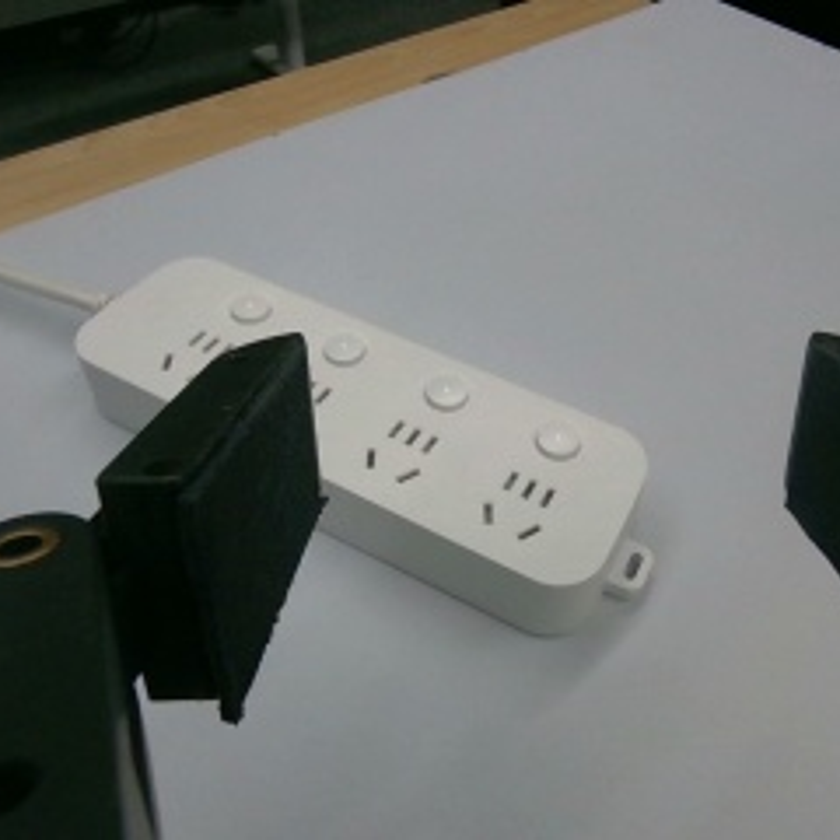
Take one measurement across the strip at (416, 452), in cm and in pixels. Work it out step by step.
True size ≈ 21.5 cm
Endpoints: (116, 302), (648, 568)
Apparent size = √((648 - 116)² + (568 - 302)²) = 595 px
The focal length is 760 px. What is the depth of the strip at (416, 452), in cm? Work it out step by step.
Distance from the camera = focal length · true size / apparent size = 760 · 21.5 / 595 = 27.5 cm
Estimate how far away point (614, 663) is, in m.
0.237
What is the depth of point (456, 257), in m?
0.367
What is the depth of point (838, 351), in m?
0.100
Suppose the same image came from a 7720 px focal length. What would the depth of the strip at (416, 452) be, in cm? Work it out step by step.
Distance from the camera = focal length · true size / apparent size = 7720 · 21.5 / 595 = 279.0 cm
